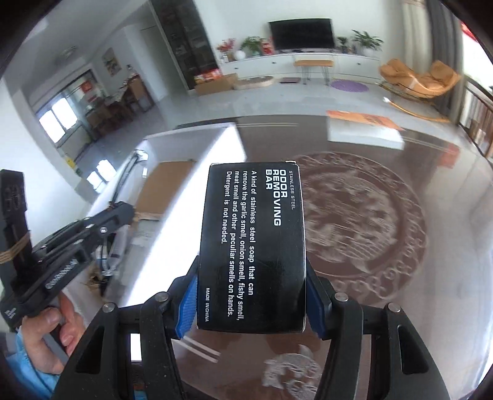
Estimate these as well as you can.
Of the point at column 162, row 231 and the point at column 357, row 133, the point at column 357, row 133 is lower.
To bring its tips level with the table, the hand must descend 0.15 m.
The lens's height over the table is 0.28 m.
